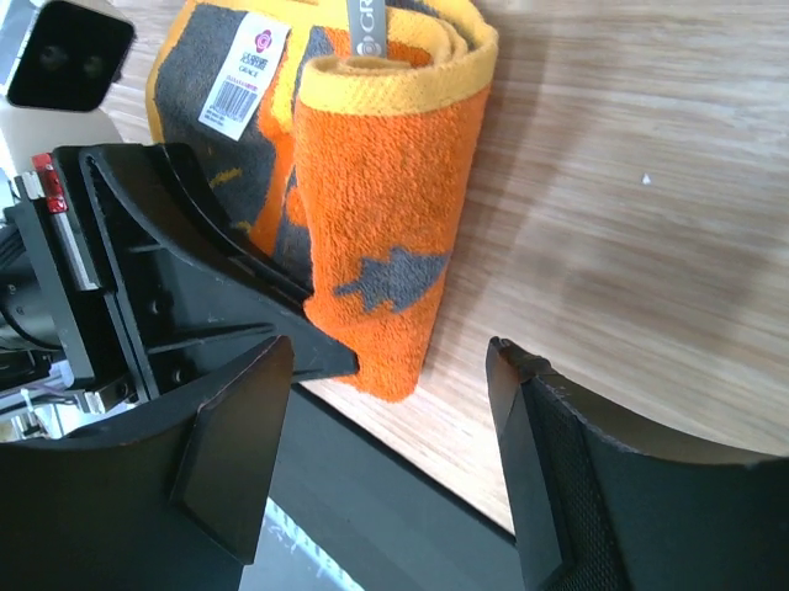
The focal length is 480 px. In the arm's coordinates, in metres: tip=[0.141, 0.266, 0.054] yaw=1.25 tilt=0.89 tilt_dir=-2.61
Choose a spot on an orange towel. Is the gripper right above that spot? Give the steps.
Orange towel: at (343, 177)
Where the gripper would land: (469, 315)
Offset right in the picture ≈ -0.010 m
Offset up in the picture ≈ 0.053 m
Picture right, in the arm's axes = (cos(yaw), sin(yaw)) = (cos(1.25), sin(1.25)) = (0.315, 0.949)
Picture up, in the arm's axes = (-sin(yaw), cos(yaw)) = (-0.949, 0.315)
Move = offset right × picture right + offset up × picture up = -0.010 × (0.315, 0.949) + 0.053 × (-0.949, 0.315) = (-0.053, 0.007) m
Goal = tip + move = (0.141, 0.266) + (-0.053, 0.007) = (0.088, 0.273) m
Distance to move = √((-0.053)² + 0.007²) = 0.053 m
Lined up (within 0.02 m)? 0.053 ≥ 0.02, so no
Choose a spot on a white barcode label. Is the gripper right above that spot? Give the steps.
White barcode label: at (253, 58)
Where the gripper would land: (469, 315)
Offset right in the picture ≈ -0.091 m
Offset up in the picture ≈ 0.091 m
Picture right, in the arm's axes = (cos(yaw), sin(yaw)) = (cos(1.25), sin(1.25)) = (0.315, 0.949)
Picture up, in the arm's axes = (-sin(yaw), cos(yaw)) = (-0.949, 0.315)
Move = offset right × picture right + offset up × picture up = -0.091 × (0.315, 0.949) + 0.091 × (-0.949, 0.315) = (-0.115, -0.058) m
Goal = tip + move = (0.141, 0.266) + (-0.115, -0.058) = (0.026, 0.208) m
Distance to move = √((-0.115)² + (-0.058)²) = 0.129 m
Lined up (within 0.02 m)? 0.129 ≥ 0.02, so no
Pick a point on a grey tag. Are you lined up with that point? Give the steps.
Grey tag: at (374, 24)
Where the gripper would land: (469, 315)
Offset right in the picture ≈ -0.023 m
Offset up in the picture ≈ 0.096 m
Picture right, in the arm's axes = (cos(yaw), sin(yaw)) = (cos(1.25), sin(1.25)) = (0.315, 0.949)
Picture up, in the arm's axes = (-sin(yaw), cos(yaw)) = (-0.949, 0.315)
Move = offset right × picture right + offset up × picture up = -0.023 × (0.315, 0.949) + 0.096 × (-0.949, 0.315) = (-0.098, 0.008) m
Goal = tip + move = (0.141, 0.266) + (-0.098, 0.008) = (0.043, 0.274) m
Distance to move = √((-0.098)² + 0.008²) = 0.098 m
Lined up (within 0.02 m)? 0.098 ≥ 0.02, so no
